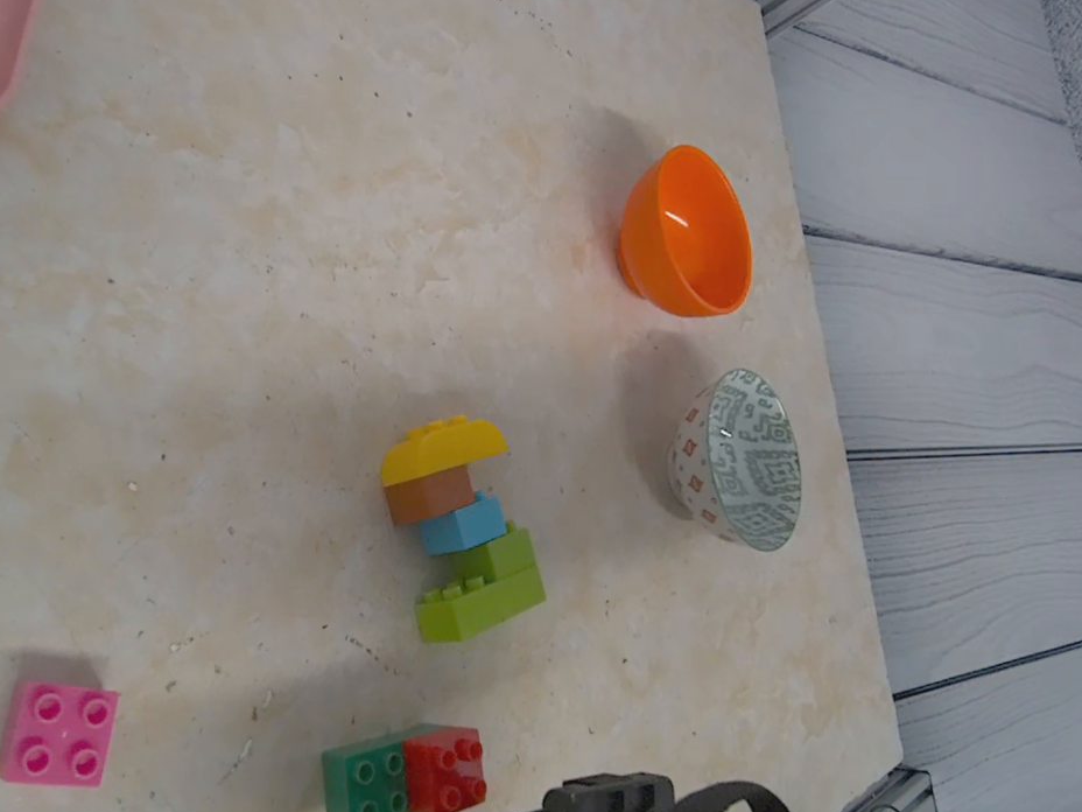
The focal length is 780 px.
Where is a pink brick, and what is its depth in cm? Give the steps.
Location: (63, 720)
Endpoints: (7, 724), (107, 747)
Span in the image = √((107 - 7)² + (747 - 724)²) = 103 px
True span ≈ 3.4 cm
Depth = focal length × true span / span in the image = 780 × 3.4 / 103 = 25.7 cm
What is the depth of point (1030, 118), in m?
0.660
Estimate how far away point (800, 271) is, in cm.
73.4
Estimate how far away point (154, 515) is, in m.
0.322
